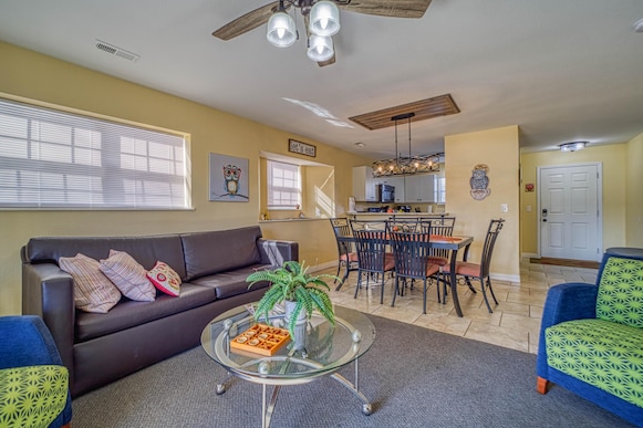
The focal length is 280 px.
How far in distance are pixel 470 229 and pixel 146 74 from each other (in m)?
4.97

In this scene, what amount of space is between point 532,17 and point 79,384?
372 cm

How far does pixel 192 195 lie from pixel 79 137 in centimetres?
118

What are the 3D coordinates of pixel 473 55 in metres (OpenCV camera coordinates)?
(1.26, -1.33, 2.41)

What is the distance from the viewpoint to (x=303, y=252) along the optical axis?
5.03 meters

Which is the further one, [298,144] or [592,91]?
[298,144]

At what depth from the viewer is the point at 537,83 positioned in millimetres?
2968

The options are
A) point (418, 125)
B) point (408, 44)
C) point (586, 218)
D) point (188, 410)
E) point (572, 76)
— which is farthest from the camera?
point (586, 218)

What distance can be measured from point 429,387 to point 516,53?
104 inches

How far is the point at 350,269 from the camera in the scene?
3955 mm

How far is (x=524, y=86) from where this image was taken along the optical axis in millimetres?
3037

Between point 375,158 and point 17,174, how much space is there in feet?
21.3

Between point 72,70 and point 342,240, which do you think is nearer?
point 72,70

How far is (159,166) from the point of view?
313 cm

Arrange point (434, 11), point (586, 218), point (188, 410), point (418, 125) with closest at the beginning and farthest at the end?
point (188, 410) < point (434, 11) < point (418, 125) < point (586, 218)

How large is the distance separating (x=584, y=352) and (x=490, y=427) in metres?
0.62

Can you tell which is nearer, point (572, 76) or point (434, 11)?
point (434, 11)

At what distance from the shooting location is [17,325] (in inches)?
48.6

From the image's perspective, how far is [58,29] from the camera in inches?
76.6

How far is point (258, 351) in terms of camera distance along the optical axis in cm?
146

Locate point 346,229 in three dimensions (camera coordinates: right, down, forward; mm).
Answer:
(388, 240, 4485)

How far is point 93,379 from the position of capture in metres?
1.73

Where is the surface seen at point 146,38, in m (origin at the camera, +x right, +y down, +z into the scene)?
(-1.33, -1.34, 2.08)
